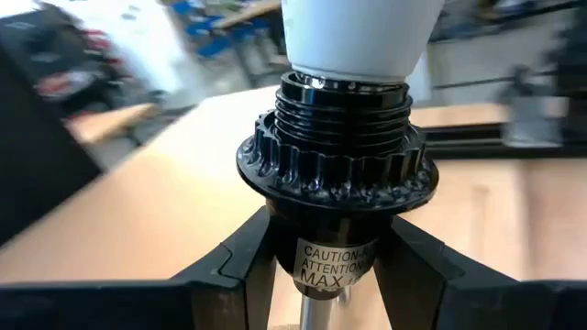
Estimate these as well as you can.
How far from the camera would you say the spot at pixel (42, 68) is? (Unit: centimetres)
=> 205.3
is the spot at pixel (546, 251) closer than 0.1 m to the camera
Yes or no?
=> no
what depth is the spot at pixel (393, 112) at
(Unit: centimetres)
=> 7.3
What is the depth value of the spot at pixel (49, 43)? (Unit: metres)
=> 2.049
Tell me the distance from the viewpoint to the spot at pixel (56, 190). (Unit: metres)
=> 0.906
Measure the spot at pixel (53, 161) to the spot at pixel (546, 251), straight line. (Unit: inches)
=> 45.9
